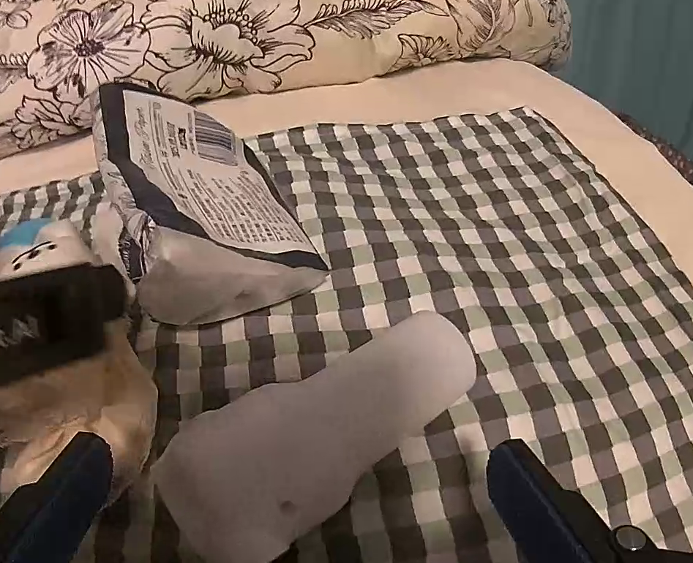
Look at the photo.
### Of the surface at (448, 462) and the surface at (12, 520), which is a longer way from the camera?
I'd go with the surface at (448, 462).

### Of the surface at (462, 394) and the surface at (354, 224), which is a longer way from the camera?
I'd go with the surface at (354, 224).

### Of the surface at (356, 425) and the surface at (133, 60), which is a longer way from the camera?
I'd go with the surface at (133, 60).

### How much distance lies between the surface at (12, 520) and the surface at (133, 60), point to point in inches?
Approximately 13.4 inches.

### I want to know how far the surface at (505, 259) is from the camera. (in inches)
Close to 8.0 inches.

### What's the 3D distance the surface at (505, 259) to the surface at (448, 462) in inches?
Close to 4.1 inches.

